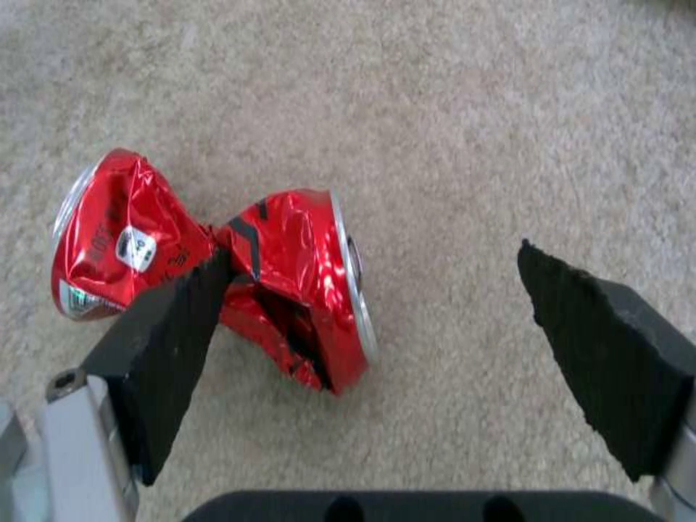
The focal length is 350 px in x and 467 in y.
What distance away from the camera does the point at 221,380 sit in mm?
153

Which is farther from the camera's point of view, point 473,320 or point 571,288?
point 473,320

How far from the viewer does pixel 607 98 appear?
179mm

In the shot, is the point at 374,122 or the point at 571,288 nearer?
the point at 571,288

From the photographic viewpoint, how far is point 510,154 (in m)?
0.173

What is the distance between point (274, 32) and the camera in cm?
19.6

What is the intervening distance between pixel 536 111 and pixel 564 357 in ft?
0.371

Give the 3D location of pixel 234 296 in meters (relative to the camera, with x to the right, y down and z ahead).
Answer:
(-0.042, 0.010, 0.130)

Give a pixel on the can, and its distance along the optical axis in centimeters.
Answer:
[288, 243], 11.5 centimeters

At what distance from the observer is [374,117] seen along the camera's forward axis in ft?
0.596

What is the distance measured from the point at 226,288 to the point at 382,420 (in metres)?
0.074

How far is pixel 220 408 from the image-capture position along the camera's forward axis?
0.491 feet

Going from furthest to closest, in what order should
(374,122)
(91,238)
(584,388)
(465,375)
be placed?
(374,122) > (465,375) > (91,238) > (584,388)

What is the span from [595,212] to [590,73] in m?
0.060

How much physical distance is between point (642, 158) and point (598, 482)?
0.382ft

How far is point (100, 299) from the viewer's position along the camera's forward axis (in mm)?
126

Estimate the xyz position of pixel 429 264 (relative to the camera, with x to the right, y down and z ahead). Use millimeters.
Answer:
(37, 1, 162)

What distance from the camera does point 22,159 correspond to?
18.1 cm
